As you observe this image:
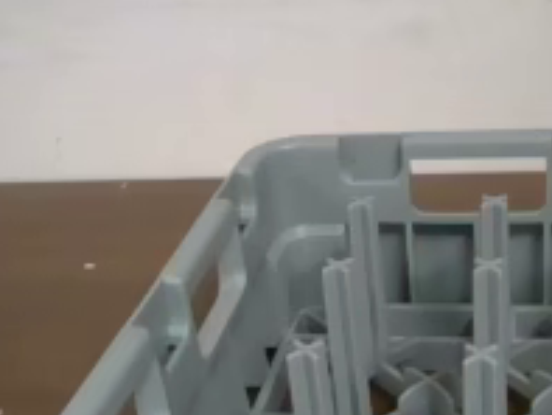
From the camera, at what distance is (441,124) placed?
0.616 metres

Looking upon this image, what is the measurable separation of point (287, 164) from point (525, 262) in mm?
121

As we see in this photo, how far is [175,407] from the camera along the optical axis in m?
0.304

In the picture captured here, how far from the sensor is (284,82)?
630mm

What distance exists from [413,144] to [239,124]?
0.840 feet

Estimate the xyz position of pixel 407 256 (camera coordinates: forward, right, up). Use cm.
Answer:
(42.9, 6.3, -2.4)

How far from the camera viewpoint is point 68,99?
67.4 centimetres

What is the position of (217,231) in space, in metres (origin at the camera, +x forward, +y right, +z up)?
(0.357, -0.022, -0.010)

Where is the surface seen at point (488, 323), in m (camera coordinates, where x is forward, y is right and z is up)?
(0.371, 0.089, -0.049)

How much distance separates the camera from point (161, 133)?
0.668 meters

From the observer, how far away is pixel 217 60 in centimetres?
63.5

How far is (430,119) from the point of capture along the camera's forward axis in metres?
0.616

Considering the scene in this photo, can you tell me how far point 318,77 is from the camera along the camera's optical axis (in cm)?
62.3

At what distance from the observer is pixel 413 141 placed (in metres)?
0.412
